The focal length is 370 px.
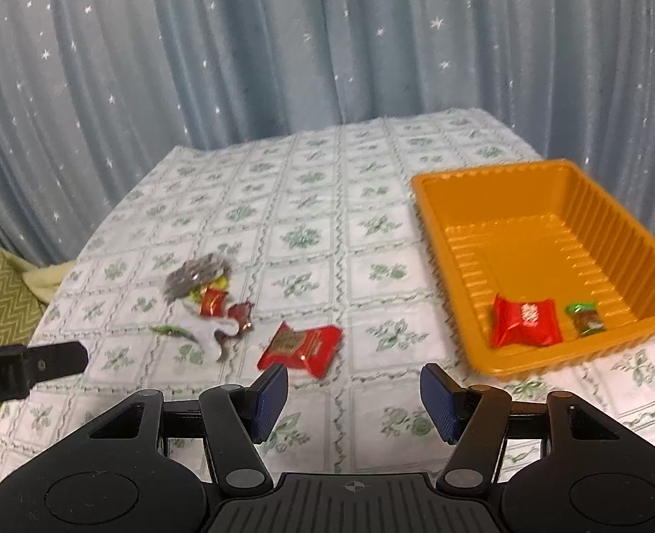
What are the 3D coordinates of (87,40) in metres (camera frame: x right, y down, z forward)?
(-0.622, -0.579, 0.676)

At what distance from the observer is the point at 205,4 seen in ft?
2.216

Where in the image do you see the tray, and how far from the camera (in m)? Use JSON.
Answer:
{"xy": [479, 186], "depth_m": 0.402}

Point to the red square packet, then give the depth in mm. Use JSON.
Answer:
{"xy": [300, 344], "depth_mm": 294}

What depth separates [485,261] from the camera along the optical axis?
370 millimetres

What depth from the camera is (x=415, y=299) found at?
35.0cm

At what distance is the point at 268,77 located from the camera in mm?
832

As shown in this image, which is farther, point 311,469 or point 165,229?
point 165,229

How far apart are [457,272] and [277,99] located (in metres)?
0.736

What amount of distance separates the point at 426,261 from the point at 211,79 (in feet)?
2.351

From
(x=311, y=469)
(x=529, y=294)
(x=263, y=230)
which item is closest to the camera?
(x=311, y=469)

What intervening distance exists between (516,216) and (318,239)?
24.6 cm

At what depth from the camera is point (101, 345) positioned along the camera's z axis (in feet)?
1.281

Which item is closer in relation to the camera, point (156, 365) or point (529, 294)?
point (529, 294)

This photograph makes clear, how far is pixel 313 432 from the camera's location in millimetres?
263

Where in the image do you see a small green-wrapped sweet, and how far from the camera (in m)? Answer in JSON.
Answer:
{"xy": [585, 318], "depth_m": 0.265}

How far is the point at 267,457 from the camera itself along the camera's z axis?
9.97 inches

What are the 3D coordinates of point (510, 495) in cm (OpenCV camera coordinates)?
(2.9, 3.7, 4.7)

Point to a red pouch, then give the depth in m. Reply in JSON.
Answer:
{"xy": [525, 322], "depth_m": 0.265}

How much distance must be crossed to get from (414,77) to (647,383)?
2.643 ft

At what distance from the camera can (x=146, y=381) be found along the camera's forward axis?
1.093 feet
